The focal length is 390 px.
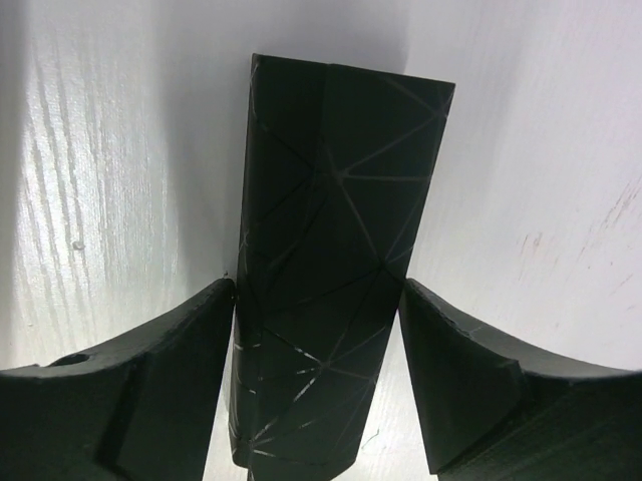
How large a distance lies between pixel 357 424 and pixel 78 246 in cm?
12.1

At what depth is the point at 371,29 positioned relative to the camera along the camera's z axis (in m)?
0.125

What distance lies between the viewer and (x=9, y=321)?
136 mm

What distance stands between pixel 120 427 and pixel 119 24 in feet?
0.337

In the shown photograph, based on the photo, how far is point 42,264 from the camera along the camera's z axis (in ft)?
0.428

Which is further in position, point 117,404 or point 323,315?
point 323,315

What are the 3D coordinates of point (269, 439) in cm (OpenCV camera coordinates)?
(-1.8, 7.1, 13.9)

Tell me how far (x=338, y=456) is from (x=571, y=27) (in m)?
0.187

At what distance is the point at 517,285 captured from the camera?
19.8cm

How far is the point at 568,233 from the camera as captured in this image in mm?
192

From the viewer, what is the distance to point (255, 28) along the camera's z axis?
116 millimetres

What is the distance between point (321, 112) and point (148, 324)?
6.8cm

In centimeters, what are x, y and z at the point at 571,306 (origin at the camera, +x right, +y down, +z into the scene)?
(14.1, 3.6, 21.9)

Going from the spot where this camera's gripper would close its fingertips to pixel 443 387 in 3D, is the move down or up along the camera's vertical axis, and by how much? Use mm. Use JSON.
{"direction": "down", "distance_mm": 20}

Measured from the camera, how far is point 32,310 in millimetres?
137

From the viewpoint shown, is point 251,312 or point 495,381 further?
point 251,312

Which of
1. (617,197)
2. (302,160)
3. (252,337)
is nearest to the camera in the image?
(302,160)

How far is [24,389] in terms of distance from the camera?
4.6 centimetres

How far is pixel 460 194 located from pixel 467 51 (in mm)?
55

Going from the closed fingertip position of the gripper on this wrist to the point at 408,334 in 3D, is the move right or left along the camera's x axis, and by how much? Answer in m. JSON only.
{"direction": "right", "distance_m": 0.033}

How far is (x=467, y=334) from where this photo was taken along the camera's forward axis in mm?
91

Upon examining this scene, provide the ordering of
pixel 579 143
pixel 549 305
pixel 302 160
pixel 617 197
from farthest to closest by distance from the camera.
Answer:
pixel 549 305
pixel 617 197
pixel 579 143
pixel 302 160

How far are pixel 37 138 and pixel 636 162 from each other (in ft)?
0.794

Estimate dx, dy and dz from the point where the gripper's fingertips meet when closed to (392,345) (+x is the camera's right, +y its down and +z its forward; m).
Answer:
(0.037, 0.035, 0.045)

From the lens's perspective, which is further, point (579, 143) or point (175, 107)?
point (579, 143)

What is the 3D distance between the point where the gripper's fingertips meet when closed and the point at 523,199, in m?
0.102

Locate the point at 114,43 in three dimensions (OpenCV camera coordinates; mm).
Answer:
(-58, -56, 109)
